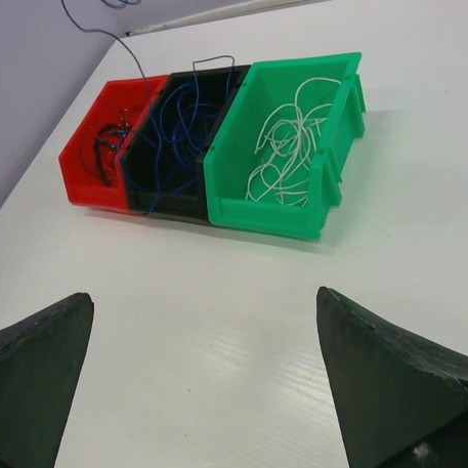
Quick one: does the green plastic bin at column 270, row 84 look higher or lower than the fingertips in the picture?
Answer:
The green plastic bin at column 270, row 84 is higher in the picture.
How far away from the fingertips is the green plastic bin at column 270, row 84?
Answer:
I'd put it at 36.4 centimeters.
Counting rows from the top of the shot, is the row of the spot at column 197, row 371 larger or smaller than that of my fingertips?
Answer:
The row number is larger for the spot at column 197, row 371.
